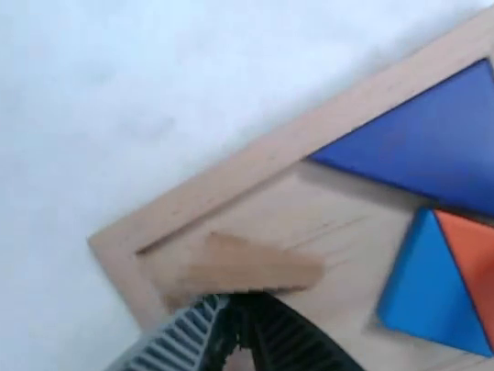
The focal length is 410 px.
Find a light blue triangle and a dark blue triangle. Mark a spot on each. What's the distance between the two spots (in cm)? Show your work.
Light blue triangle: pixel (423, 289), depth ≈ 10.8 cm
Dark blue triangle: pixel (446, 138), depth ≈ 10.1 cm
Difference across the image ≈ 3.8 cm
Depth difference = 10.8 - 10.1 = 0.7 cm
Total distance = √(difference across the image² + depth difference²) = √(3.8² + 0.7²) = 3.9 cm
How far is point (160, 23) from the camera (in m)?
0.103
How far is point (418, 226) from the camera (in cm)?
10.7
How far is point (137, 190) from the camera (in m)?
0.112
